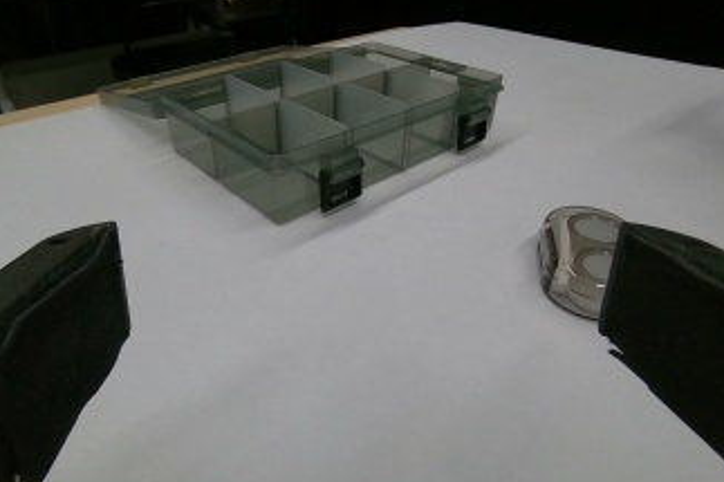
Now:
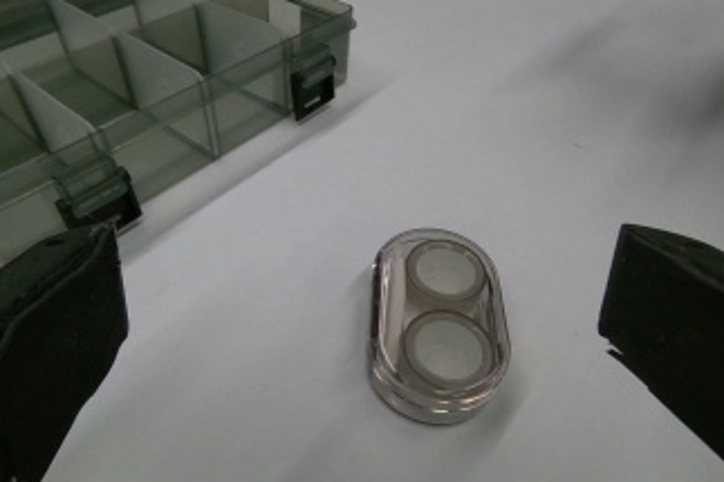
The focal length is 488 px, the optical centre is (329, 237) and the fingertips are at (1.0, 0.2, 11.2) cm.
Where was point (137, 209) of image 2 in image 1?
[359, 190]
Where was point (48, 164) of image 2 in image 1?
[323, 145]
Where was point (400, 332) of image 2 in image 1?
[572, 258]
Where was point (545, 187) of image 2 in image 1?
[663, 202]
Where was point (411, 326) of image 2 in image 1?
[579, 255]
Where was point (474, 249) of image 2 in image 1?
[616, 219]
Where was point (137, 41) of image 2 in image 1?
[356, 86]
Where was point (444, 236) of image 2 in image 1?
[591, 211]
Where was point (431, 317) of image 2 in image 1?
[592, 251]
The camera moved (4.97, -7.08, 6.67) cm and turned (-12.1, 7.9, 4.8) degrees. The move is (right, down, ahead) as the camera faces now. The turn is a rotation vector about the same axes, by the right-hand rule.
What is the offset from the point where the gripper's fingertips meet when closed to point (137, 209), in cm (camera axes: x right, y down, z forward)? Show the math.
In image 1: (359, 190)
Lens distortion: small
Without the rotation = (359, 190) rotated by (12.1, -7.9, -4.8) degrees = (283, 82)
Disparity in x = 283 - 137 = 146 px
Pixels from centre = 283 - 329 = -46 px
Depth = (focal length * move right - pixels from centre * move ahead) / disparity = (488 * 4.97 - (-46) * 6.67) / 146 = (2425.36 - (-306.82)) / 146 = 2732.18 / 146 = 18.7 cm
Right of the camera = (x - centre x) * depth / focal length = (137 - 329) * 18.7 / 488 = -7.4 cm
Down from the camera = (y - centre y) * depth / focal length = (209 - 237) * 18.7 / 488 = -1.1 cm
Offset = (right, down, depth) - fingertips = (-7.4, -1.1, 18.7) - (1.0, 0.2, 11.2) = (-8.4, -1.3, 7.5) cm
Between the fingers? no
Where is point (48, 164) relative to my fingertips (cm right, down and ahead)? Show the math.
In image 1: (323, 145)
Lens distortion: small
Without the rotation = (323, 145) rotated by (12.1, -7.9, -4.8) degrees = (239, 34)
Disparity in x = 239 - 48 = 191 px
Pixels from centre = 239 - 329 = -90 px
Depth = (focal length * move right - pixels from centre * move ahead) / disparity = (488 * 4.97 - (-90) * 6.67) / 191 = (2425.36 - (-600.3)) / 191 = 3025.66 / 191 = 15.8 cm
Right of the camera = (x - centre x) * depth / focal length = (48 - 329) * 15.8 / 488 = -9.1 cm
Down from the camera = (y - centre y) * depth / focal length = (164 - 237) * 15.8 / 488 = -2.4 cm
Offset = (right, down, depth) - fingertips = (-9.1, -2.4, 15.8) - (1.0, 0.2, 11.2) = (-10.1, -2.6, 4.6) cm
Between the fingers? no
